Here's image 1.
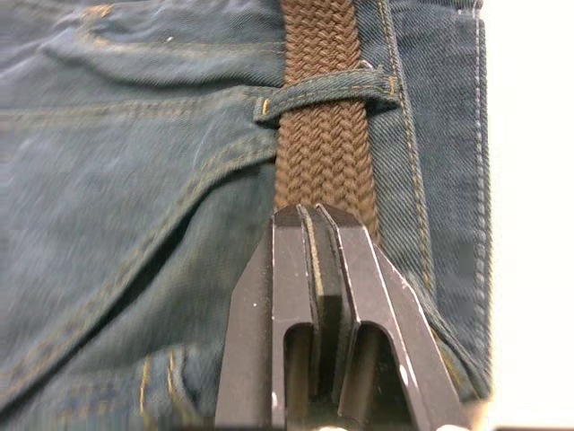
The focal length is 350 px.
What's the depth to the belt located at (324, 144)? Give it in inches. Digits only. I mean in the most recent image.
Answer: 4.5
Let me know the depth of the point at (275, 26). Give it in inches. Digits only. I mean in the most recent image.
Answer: 6.4
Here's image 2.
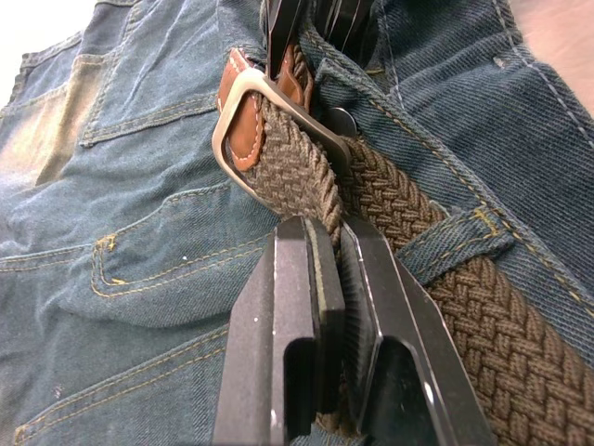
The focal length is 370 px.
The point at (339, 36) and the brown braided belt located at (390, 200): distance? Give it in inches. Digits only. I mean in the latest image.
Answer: 2.5
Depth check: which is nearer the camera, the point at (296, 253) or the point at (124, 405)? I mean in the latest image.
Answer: point at (296, 253)
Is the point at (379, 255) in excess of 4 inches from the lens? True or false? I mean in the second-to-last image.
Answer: False
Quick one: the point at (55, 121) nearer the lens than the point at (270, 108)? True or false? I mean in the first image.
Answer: False
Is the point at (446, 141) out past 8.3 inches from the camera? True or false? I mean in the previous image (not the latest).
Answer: False
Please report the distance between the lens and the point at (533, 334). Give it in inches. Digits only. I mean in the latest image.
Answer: 3.0
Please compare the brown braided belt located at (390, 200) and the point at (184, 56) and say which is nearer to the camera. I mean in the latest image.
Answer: brown braided belt located at (390, 200)
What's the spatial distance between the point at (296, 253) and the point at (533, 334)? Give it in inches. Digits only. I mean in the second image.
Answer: 2.1
